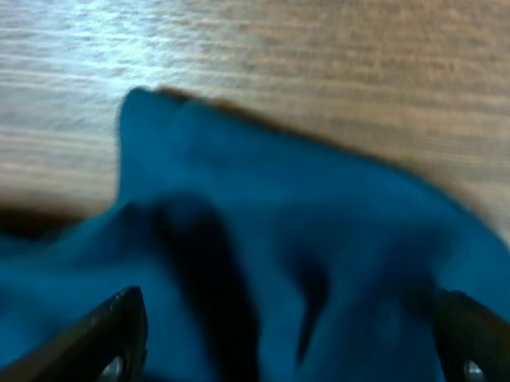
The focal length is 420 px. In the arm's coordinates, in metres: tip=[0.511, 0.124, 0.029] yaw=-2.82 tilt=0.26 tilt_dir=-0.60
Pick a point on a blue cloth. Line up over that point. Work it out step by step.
Blue cloth: at (287, 246)
Going straight down, the gripper lands at: (315, 250)
Offset right in the picture ≈ -0.008 m
Offset up in the picture ≈ 0.001 m
Picture right, in the arm's axes = (cos(yaw), sin(yaw)) = (cos(-2.82), sin(-2.82)) = (-0.949, -0.316)
Picture up, in the arm's axes = (-sin(yaw), cos(yaw)) = (0.316, -0.949)
Move = offset right × picture right + offset up × picture up = -0.008 × (-0.949, -0.316) + 0.001 × (0.316, -0.949) = (0.008, 0.002) m
Target = tip + move = (0.511, 0.124) + (0.008, 0.002) = (0.519, 0.126) m
Distance to move = √(0.008² + 0.002²) = 0.008 m
Lined up before the move (within 0.02 m)? 0.008 < 0.02, so yes
